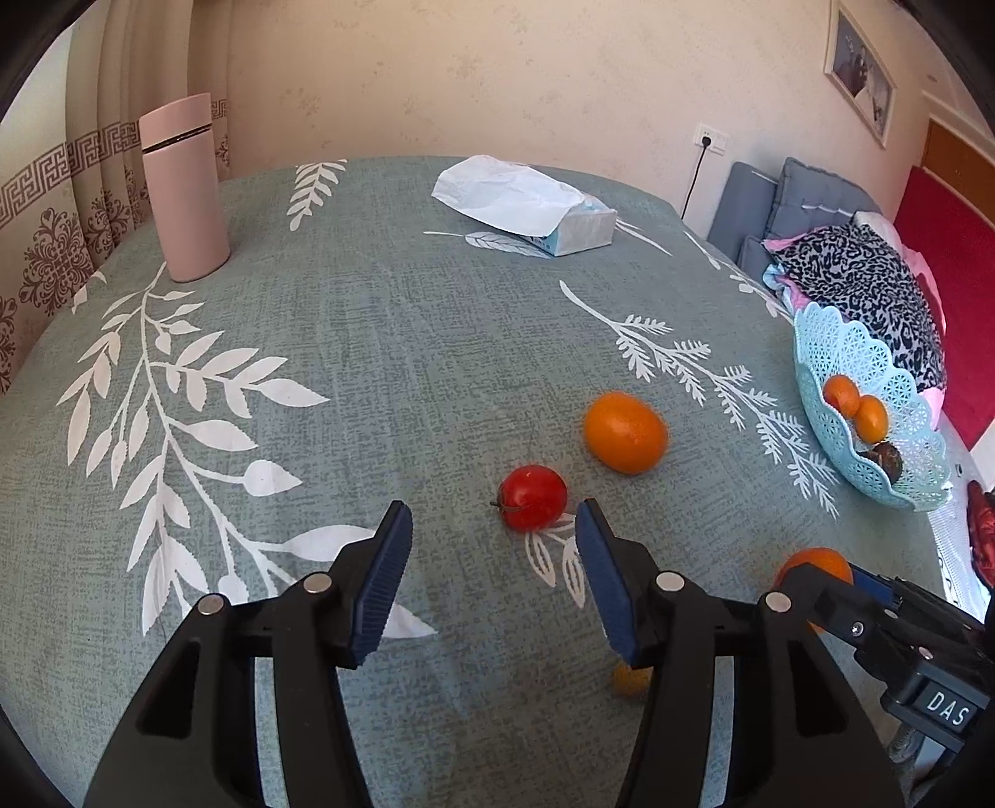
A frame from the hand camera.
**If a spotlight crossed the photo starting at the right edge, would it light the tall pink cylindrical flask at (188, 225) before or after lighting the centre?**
after

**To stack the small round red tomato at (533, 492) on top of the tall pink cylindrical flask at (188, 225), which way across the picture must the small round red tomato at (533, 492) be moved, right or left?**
left

